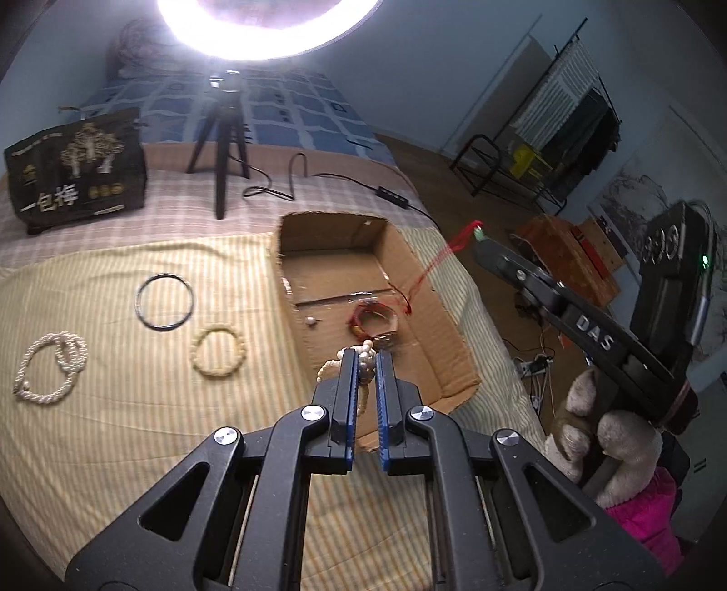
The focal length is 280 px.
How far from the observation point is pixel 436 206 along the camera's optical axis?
141.6 centimetres

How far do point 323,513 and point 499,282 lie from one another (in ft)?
4.079

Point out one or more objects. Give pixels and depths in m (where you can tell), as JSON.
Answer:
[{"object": "dark bangle", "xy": [165, 300]}, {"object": "yellow bead bracelet", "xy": [219, 349]}, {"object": "tripod", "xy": [221, 150], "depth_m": 0.304}, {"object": "cream bead bracelet", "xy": [364, 359]}, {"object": "black printed bag", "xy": [77, 171]}, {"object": "red-brown bangle", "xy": [375, 318]}]

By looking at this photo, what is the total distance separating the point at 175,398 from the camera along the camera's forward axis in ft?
0.656

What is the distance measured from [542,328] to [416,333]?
1.168 metres

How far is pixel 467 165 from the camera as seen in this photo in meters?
2.131

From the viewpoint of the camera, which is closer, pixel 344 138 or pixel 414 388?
pixel 414 388

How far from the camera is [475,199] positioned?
1739 mm

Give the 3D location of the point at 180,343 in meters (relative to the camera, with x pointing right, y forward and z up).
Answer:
(-0.183, 0.232, -0.056)

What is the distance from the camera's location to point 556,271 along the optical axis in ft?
4.426

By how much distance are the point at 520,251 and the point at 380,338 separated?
1.599 m

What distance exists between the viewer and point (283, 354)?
276mm

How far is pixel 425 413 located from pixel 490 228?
1.709 meters

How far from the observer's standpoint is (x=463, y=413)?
0.321m

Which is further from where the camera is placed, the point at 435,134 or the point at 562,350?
the point at 435,134

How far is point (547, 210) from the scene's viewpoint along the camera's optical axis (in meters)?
2.678

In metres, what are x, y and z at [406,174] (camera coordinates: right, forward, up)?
(0.244, 1.511, 0.647)
